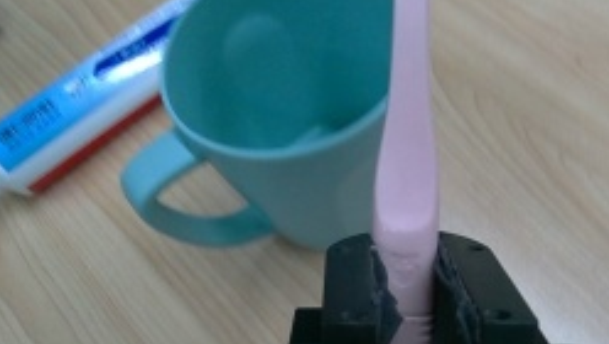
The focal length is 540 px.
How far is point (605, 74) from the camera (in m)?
0.27
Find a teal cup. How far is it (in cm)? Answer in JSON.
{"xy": [276, 57], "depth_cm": 22.5}
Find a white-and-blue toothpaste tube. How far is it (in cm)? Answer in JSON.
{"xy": [65, 124], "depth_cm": 26.9}
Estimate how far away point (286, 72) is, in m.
0.23
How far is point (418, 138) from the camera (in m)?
0.10
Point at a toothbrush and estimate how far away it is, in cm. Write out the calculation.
Pixel: (406, 165)
Edges: (376, 247), (434, 248)
Span in the image = √((434 − 376)² + (248 − 247)²) = 58 px
Real span ≈ 1.1 cm
Distance from the camera = focal length × real span / span in the image = 540 × 1.1 / 58 = 10.2 cm
